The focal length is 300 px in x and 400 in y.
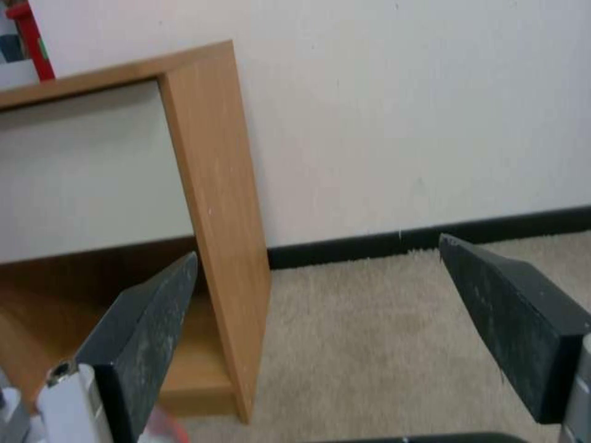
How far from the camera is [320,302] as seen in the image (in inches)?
28.23

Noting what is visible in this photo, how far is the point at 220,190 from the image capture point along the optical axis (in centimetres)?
47.3

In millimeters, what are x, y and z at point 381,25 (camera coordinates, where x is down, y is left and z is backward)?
(-314, -183, -633)

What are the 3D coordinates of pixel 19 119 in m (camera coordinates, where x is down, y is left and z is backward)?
(-0.091, 0.326, -0.348)

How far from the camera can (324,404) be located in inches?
20.72

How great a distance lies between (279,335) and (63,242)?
0.412 m

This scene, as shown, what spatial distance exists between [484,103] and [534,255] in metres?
0.314

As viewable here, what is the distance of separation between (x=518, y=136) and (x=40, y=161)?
3.049 feet

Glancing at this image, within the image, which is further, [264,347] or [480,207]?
[480,207]

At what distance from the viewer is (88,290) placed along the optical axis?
2.190 ft

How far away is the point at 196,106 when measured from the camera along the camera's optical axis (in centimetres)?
40.4

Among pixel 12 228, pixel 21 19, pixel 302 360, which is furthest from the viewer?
pixel 21 19

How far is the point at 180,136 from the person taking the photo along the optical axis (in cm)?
35.3

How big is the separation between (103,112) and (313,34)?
1.466 feet

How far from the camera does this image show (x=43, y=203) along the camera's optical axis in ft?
1.297

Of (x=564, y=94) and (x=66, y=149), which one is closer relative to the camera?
(x=66, y=149)

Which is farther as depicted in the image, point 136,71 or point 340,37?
point 340,37

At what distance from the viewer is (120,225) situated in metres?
0.404

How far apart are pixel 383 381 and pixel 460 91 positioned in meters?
0.511

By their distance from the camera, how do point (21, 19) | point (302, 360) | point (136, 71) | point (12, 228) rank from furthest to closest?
1. point (21, 19)
2. point (302, 360)
3. point (12, 228)
4. point (136, 71)

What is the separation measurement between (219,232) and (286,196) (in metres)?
0.343

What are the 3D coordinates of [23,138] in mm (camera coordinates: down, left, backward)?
(-76, 331, -360)

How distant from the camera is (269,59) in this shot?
65.9 cm
